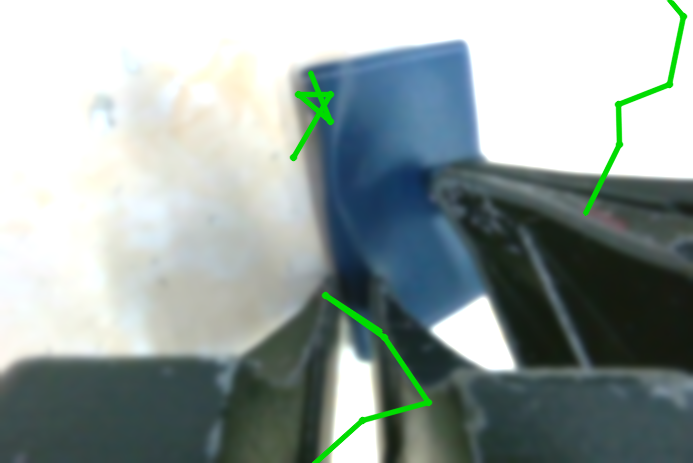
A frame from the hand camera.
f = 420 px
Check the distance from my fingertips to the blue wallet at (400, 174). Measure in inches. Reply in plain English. Right now, the blue wallet at (400, 174) is 1.7 inches from the gripper tips.
